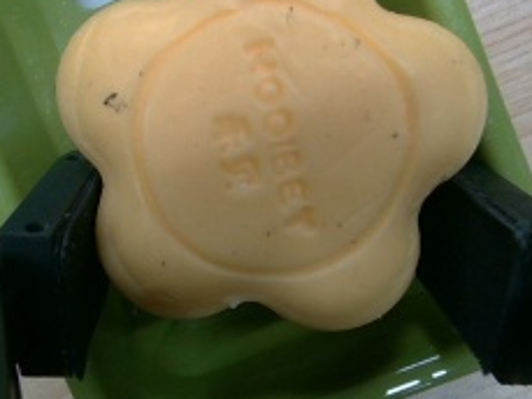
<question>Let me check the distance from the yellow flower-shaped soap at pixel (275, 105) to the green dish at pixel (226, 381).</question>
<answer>7.3 centimeters.</answer>
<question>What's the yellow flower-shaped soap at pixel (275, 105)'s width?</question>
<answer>5.6 centimeters.</answer>
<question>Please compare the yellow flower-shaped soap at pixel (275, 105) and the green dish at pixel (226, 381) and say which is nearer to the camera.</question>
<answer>The yellow flower-shaped soap.</answer>
